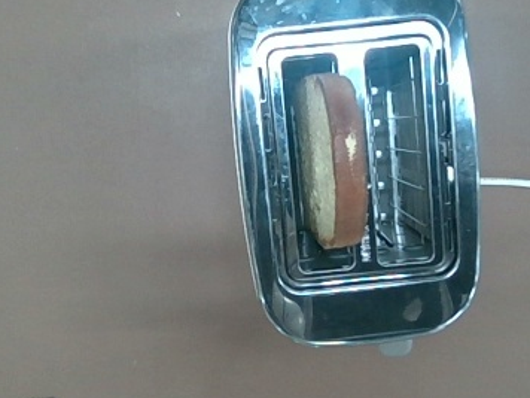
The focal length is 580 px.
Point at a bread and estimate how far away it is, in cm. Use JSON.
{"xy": [331, 158], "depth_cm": 31.9}
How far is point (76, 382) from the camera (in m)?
0.582
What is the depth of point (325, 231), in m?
0.351
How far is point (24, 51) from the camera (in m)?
0.541
